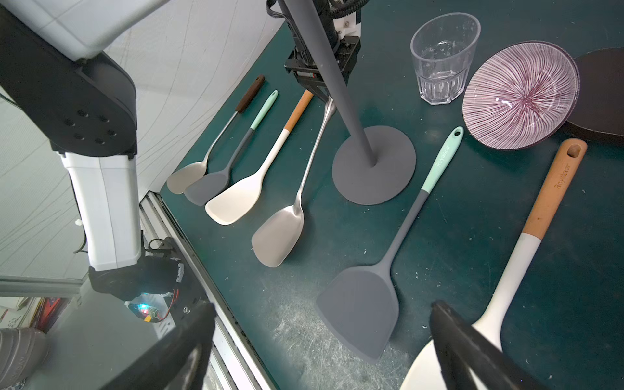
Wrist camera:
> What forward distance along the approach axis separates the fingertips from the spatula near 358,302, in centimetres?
13.1cm in the pointing direction.
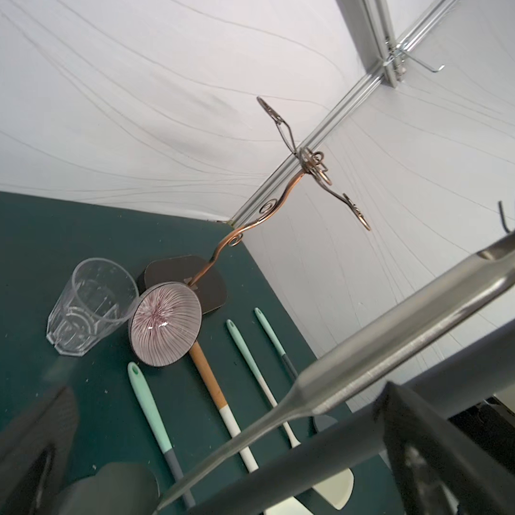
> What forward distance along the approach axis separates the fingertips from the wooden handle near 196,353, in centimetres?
29.8cm in the pointing direction.
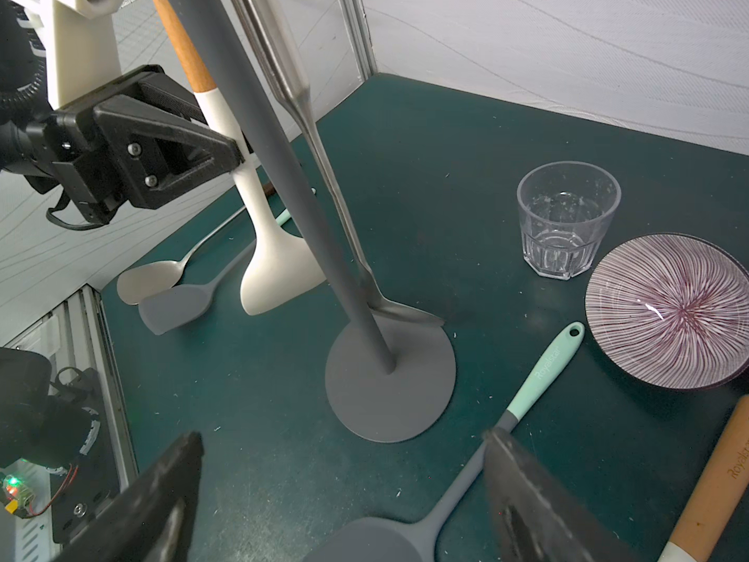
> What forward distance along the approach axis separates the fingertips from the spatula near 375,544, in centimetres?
9.8cm in the pointing direction.
